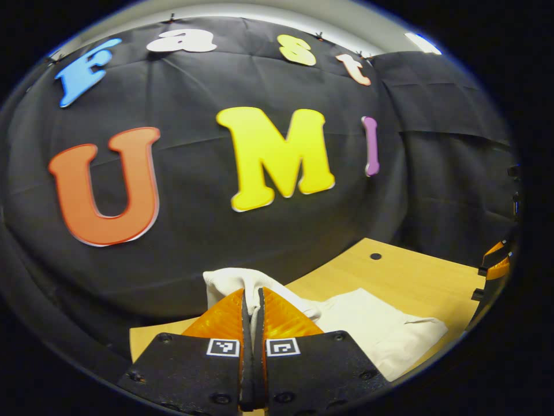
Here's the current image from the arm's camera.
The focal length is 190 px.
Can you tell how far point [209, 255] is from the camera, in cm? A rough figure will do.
44
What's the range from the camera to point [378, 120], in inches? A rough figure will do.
29
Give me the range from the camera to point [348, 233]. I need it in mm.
734
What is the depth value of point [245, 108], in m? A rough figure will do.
0.43
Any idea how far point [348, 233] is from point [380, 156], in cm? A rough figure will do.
45
